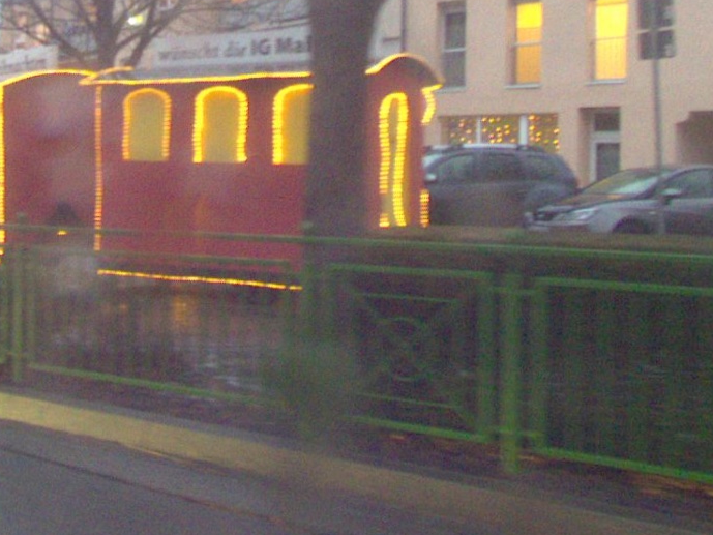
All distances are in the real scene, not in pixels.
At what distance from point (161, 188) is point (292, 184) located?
1.36 m

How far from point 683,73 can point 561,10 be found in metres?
3.12

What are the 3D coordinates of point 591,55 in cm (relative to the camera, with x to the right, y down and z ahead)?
(523, -475, 2481)

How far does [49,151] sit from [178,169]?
208 cm

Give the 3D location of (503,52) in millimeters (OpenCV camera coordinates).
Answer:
(3471, -5101, 25900)

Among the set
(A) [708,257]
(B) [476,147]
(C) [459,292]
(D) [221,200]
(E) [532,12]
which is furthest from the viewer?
(E) [532,12]

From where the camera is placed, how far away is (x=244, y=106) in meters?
9.45

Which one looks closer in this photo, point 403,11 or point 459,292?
point 459,292

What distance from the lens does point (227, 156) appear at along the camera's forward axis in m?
9.55

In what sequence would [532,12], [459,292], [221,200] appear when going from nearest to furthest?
1. [459,292]
2. [221,200]
3. [532,12]

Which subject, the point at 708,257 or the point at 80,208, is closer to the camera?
the point at 708,257

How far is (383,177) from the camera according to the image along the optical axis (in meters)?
6.07

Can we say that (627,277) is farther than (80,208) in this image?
No

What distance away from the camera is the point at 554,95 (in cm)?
2527

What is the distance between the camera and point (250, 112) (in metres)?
9.38

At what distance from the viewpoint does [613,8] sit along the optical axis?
24650 millimetres

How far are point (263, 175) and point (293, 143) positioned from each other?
0.40 metres

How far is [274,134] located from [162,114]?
124 centimetres

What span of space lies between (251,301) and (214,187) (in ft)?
3.51

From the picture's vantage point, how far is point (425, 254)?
4916 millimetres

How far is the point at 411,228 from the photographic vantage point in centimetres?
520

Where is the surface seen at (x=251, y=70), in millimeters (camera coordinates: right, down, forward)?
(-1034, -1903, 10222)

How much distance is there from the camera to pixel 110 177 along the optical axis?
10007 millimetres
